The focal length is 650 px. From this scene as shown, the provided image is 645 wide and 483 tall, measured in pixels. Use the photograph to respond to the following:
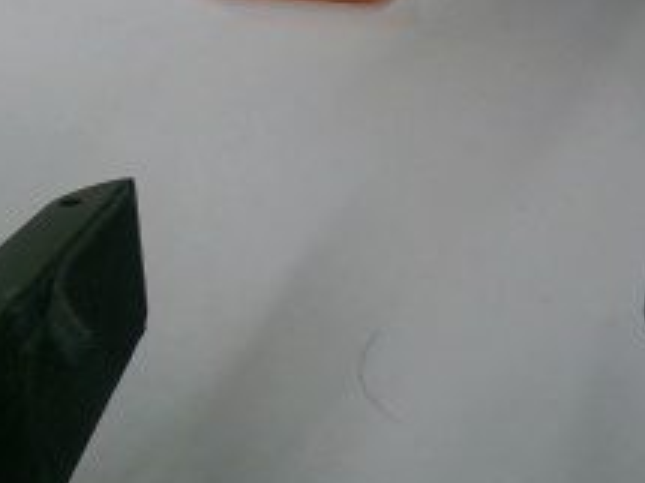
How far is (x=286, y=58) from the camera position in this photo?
20.5cm

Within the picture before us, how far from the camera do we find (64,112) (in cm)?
17.8

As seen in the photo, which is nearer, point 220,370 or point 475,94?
point 220,370

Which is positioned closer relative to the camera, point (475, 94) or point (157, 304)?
point (157, 304)

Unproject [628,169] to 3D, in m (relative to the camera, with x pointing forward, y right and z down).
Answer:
(0.210, 0.100, -0.024)

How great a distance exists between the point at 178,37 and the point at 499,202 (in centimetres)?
11.1

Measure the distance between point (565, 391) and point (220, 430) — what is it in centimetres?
8.7

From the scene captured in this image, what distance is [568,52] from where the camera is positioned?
0.768 feet

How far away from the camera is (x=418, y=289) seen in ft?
0.57

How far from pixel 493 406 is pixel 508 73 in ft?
0.39

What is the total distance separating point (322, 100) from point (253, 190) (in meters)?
0.04

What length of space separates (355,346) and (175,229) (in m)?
0.05

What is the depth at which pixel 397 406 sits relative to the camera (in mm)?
156

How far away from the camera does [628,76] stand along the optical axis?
0.766 feet

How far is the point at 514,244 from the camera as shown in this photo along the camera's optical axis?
18.6cm

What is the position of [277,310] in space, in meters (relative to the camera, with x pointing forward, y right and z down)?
(0.162, -0.011, 0.017)

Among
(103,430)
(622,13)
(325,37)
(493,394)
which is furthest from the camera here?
(622,13)

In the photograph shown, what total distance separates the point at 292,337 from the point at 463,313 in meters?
0.05

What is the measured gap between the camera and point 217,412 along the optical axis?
0.15m

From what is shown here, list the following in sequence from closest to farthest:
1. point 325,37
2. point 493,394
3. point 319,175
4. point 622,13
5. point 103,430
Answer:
point 103,430 → point 493,394 → point 319,175 → point 325,37 → point 622,13

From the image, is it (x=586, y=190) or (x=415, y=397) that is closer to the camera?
(x=415, y=397)

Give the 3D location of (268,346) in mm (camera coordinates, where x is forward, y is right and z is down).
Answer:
(157, -13, 25)

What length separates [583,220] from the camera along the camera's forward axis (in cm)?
19.6
